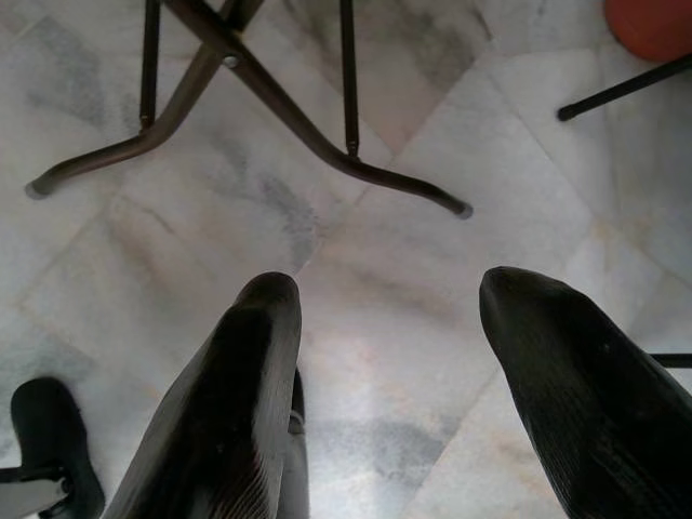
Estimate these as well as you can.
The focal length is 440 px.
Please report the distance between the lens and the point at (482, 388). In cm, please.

Approximately 65.6 cm.

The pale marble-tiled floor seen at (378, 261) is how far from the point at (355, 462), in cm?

Approximately 29.1 cm.

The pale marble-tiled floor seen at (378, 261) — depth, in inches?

Approximately 26.3 in.

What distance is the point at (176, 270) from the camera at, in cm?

Approximately 62.6 cm.

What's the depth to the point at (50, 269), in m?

Approximately 0.603 m.

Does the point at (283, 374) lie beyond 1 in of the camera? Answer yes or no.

Yes.

